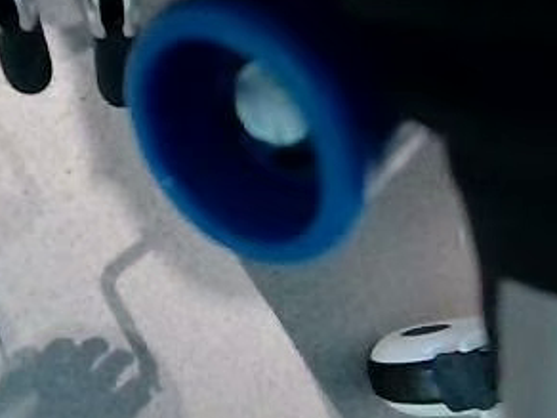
3D distance between the point at x=269, y=6 and the point at x=189, y=302:
15 inches
closer one (the point at x=218, y=333, the point at x=277, y=199):
the point at x=277, y=199
greater camera distance (the point at x=105, y=10, the point at x=269, y=6):
the point at x=105, y=10
the point at x=189, y=302 camera range:
18 inches
the point at x=39, y=216 distance to camera:
16 inches
depth to the point at x=420, y=256:
24 inches
